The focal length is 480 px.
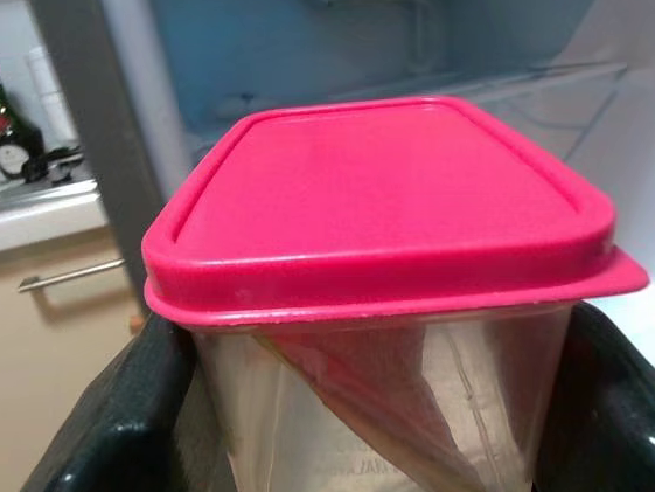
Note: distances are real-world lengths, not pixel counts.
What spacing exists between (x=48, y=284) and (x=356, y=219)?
63.8cm

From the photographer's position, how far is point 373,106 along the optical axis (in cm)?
12.3

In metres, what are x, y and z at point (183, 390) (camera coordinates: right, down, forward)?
(-0.020, 0.020, 0.065)

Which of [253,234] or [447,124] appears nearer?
[253,234]

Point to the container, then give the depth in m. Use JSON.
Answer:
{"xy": [387, 205], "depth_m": 0.069}

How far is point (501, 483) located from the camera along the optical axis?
0.257 feet

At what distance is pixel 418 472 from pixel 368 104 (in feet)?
0.286

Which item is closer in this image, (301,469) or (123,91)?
(301,469)

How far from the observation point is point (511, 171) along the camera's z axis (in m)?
0.077

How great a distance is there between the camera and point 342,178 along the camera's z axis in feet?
0.266

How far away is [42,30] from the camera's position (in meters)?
0.149

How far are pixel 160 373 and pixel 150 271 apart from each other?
0.014m

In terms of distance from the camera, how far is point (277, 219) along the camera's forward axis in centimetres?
6.8

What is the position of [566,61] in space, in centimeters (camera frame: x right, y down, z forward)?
(21.2, -16.4, 41.5)

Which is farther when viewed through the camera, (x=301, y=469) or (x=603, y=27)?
(x=603, y=27)

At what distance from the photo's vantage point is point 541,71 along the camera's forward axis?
0.440m

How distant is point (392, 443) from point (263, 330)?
3.2 centimetres

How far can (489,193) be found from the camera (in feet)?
0.228
